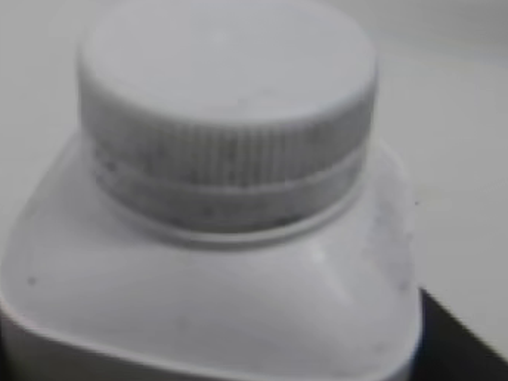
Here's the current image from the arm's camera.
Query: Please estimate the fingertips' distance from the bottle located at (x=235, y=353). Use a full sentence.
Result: The bottle located at (x=235, y=353) sits 0.035 m from the gripper's fingertips.
